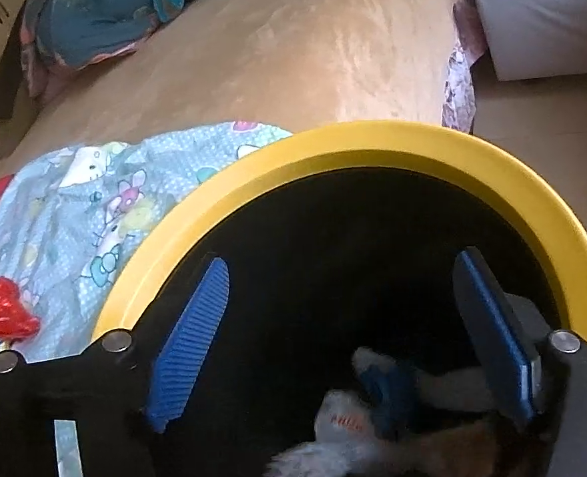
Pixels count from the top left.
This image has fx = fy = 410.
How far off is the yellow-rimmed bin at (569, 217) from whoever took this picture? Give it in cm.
Somewhere near 13.4 centimetres.
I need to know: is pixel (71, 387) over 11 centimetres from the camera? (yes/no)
no
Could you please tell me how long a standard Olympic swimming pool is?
A standard Olympic swimming pool is 50 metres long.
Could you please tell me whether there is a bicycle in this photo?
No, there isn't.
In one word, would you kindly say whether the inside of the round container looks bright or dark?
Dark
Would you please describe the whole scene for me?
The view looks down into a dark, round container with a yellow rim, where a few pale and blue items lie near the bottom. Two blue ridged gripper fingers on black mounts reach in from the lower edge. Around it are a light blue patterned cloth, something shiny and red at the left, and a tan surface behind.
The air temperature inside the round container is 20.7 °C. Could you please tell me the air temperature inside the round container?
20.7 °C
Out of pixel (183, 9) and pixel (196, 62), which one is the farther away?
pixel (183, 9)
